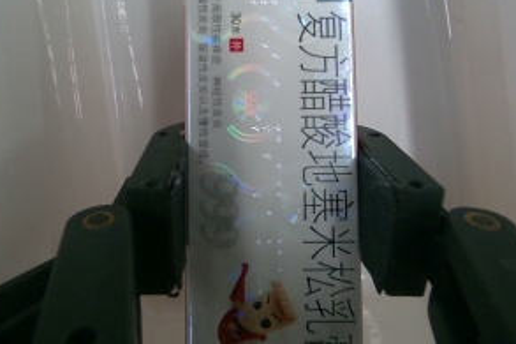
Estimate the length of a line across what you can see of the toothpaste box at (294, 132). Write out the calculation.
Real span ≈ 3.7 cm
Opposite edges: (187, 132), (353, 132)
Apparent span = 353 - 187 = 166 px
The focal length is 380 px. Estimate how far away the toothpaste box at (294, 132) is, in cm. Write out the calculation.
Distance = focal length × real span / apparent span = 380 × 3.7 / 166 = 8.5 cm
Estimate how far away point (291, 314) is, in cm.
8.2
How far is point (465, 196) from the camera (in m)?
0.173
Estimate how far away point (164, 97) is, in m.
0.171
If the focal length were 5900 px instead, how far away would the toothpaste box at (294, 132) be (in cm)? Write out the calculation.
Distance = focal length × real span / apparent span = 5900 × 3.7 / 166 = 131.5 cm
